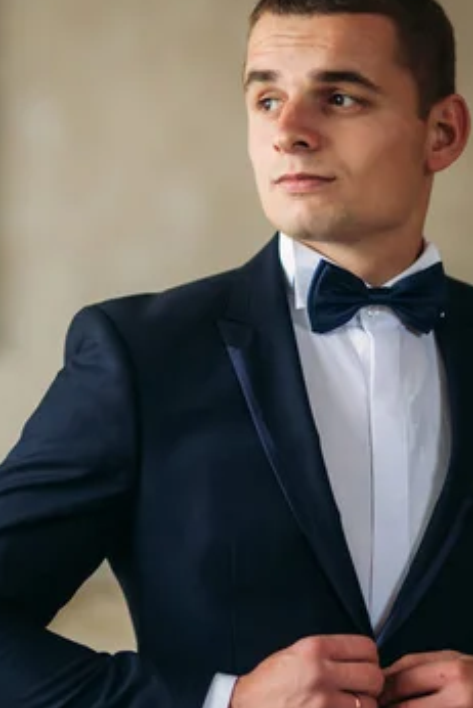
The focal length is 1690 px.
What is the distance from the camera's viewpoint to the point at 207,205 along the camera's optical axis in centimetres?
357

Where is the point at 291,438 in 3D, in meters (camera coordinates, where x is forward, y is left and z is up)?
(1.44, -0.05, -0.07)

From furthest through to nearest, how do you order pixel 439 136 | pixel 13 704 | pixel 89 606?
pixel 89 606, pixel 439 136, pixel 13 704

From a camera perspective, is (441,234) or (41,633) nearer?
(41,633)

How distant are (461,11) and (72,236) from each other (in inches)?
38.6

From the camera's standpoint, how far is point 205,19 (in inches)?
140

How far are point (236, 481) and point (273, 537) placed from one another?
0.06 meters

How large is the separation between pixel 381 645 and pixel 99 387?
32cm

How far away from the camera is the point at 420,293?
1.55 meters

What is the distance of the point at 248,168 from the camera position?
3.58 metres

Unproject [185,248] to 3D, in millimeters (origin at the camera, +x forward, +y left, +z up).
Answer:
(3570, 108, 222)

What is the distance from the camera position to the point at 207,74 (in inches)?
140

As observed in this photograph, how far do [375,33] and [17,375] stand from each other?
2144 mm

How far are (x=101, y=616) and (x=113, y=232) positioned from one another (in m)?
0.81

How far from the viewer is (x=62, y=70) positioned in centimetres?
352

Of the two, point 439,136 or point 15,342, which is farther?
point 15,342

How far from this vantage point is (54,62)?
138 inches

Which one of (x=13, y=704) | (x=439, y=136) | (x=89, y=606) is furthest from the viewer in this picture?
(x=89, y=606)

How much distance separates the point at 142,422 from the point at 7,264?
6.98ft

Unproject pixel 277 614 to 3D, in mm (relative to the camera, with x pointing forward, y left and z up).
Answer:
(1409, -34, -217)

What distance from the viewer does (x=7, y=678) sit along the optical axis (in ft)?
4.35

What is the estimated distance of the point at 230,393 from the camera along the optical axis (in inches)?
57.9

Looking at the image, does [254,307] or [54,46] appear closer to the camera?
[254,307]
